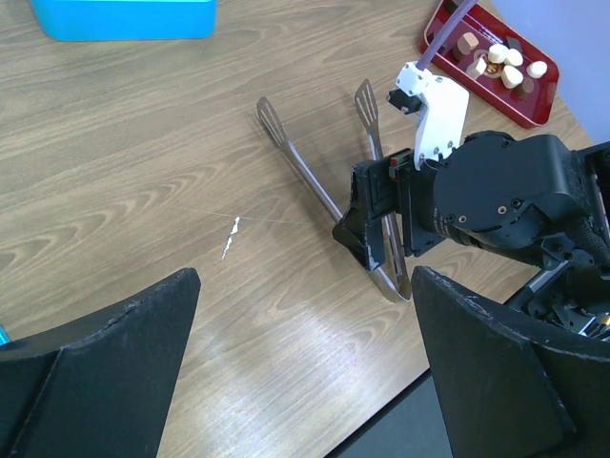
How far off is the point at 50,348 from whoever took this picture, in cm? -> 7.0 cm
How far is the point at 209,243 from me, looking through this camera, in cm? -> 38.0 cm
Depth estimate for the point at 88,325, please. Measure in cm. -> 8.7 cm
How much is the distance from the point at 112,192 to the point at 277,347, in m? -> 0.224 m
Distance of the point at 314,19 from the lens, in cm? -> 51.9 cm
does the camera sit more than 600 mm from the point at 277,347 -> no
